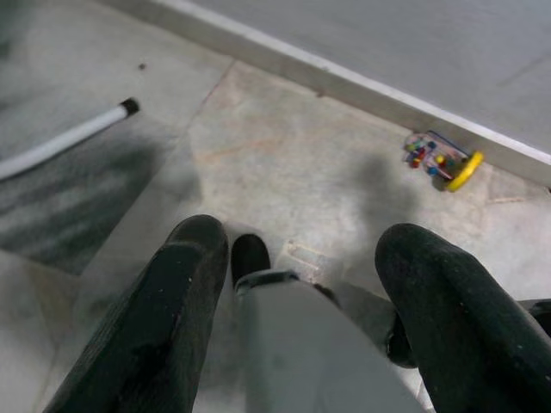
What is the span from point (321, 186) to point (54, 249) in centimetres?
49.3

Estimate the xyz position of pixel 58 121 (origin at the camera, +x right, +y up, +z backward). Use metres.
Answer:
(-0.412, 0.154, -0.653)

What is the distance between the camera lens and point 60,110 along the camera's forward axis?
2.153 feet

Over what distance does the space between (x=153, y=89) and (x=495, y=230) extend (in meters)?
0.71

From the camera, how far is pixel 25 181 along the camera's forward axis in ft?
2.07

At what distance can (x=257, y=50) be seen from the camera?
0.65 meters

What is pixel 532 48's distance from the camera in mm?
426

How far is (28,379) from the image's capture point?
59.2cm

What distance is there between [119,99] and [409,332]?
27.90 inches

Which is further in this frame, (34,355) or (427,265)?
(34,355)

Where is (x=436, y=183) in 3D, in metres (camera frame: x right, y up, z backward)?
(0.306, 0.040, -0.686)

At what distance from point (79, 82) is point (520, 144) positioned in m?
0.81

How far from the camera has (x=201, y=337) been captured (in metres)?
0.07

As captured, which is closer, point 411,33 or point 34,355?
point 411,33

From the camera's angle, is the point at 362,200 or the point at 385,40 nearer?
the point at 385,40

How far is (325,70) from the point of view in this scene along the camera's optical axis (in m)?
0.63

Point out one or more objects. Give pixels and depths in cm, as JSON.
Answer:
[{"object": "grey stone floor", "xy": [284, 164], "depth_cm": 67.1}]

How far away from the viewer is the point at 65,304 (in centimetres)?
61.1
